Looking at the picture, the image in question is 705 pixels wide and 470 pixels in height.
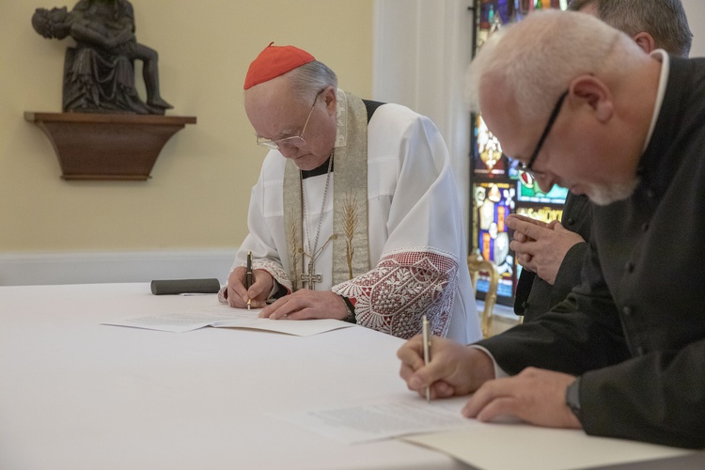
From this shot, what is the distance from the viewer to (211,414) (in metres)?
1.92

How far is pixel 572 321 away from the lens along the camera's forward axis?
2.27 meters

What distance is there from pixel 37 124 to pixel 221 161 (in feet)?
4.15

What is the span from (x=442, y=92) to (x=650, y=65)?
4752mm

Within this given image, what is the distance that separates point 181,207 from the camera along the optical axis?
6.35m

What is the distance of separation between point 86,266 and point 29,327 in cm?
304

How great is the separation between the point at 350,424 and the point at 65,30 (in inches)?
185

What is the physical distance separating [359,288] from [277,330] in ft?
1.70

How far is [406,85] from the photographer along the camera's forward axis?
6816 mm

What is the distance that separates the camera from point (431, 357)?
80.3 inches

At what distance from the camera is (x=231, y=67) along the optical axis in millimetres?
6395

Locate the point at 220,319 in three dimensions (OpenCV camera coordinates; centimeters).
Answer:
(-47, 30, 323)

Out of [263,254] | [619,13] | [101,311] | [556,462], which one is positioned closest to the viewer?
[556,462]

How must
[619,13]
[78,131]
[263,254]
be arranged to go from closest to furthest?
1. [619,13]
2. [263,254]
3. [78,131]

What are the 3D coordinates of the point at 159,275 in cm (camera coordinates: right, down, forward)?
(-133, 28, 628)

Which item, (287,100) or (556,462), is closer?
(556,462)

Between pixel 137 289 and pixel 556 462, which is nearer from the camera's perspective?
pixel 556 462

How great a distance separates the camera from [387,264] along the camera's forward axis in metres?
3.48

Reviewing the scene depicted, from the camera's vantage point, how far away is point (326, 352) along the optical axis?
8.53 feet

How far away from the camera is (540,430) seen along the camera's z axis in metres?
1.77

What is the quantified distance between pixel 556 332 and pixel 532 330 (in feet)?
0.19

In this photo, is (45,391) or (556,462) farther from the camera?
(45,391)

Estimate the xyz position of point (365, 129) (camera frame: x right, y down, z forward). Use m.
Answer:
(0.06, -0.46, 3.96)
